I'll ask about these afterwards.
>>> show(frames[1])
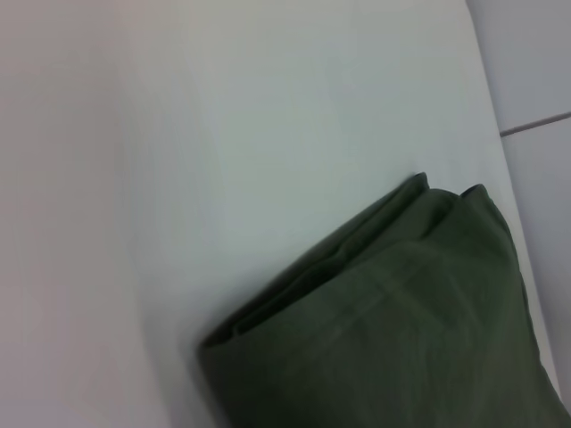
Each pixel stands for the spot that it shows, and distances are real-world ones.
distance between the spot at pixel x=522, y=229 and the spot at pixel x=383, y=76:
0.38 meters.
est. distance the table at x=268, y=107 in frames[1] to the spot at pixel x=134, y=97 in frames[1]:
0.08 meters.
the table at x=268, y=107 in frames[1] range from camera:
0.24 meters.
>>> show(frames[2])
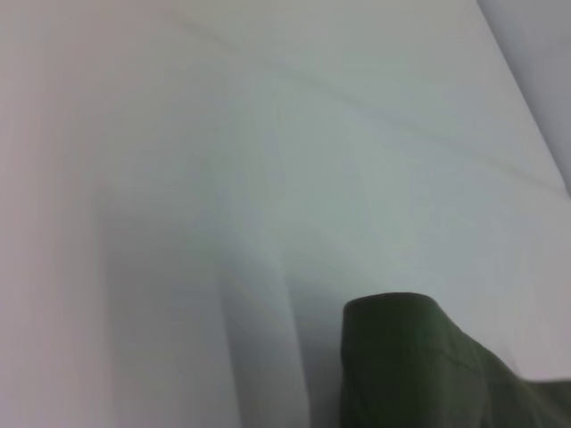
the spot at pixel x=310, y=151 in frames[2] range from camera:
0.32 meters.
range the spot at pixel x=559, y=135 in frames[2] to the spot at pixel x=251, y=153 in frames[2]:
0.58 meters.
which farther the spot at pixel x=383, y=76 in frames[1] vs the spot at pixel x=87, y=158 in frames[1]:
The spot at pixel x=383, y=76 in frames[1].
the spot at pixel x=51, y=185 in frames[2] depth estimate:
0.20 meters.
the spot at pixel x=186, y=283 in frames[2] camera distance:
0.22 meters.
